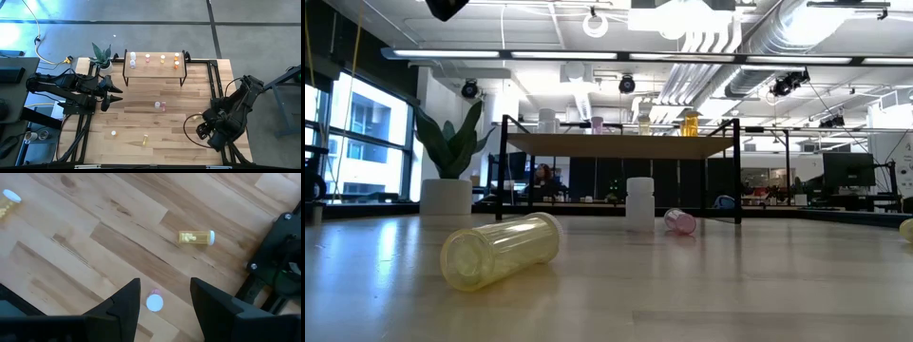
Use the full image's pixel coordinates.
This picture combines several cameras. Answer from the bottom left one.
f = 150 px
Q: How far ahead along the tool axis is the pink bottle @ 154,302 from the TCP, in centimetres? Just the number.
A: 10.6
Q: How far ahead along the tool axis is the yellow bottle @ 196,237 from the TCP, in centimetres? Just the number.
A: 19.8
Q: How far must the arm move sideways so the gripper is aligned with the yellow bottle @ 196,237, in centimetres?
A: right 7.4
